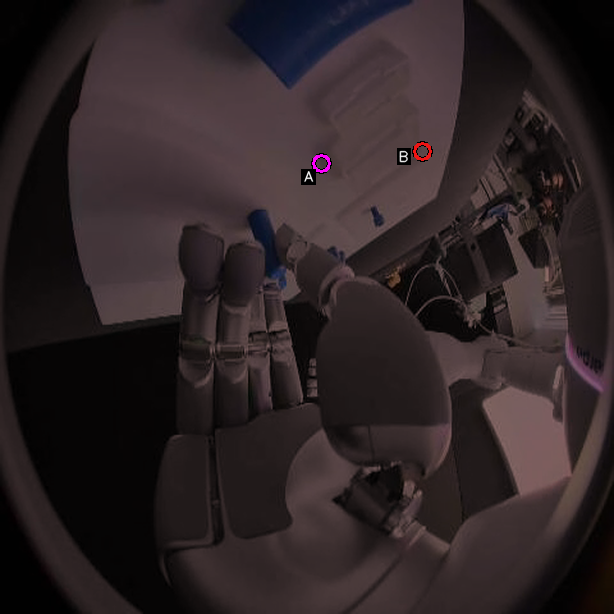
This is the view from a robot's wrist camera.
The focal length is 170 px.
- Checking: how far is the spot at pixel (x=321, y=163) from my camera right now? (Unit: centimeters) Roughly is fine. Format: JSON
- {"estimate_cm": 11}
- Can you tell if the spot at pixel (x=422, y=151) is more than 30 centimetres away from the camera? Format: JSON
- {"estimate": false}
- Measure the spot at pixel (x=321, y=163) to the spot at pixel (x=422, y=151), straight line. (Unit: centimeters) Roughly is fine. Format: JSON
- {"estimate_cm": 12}
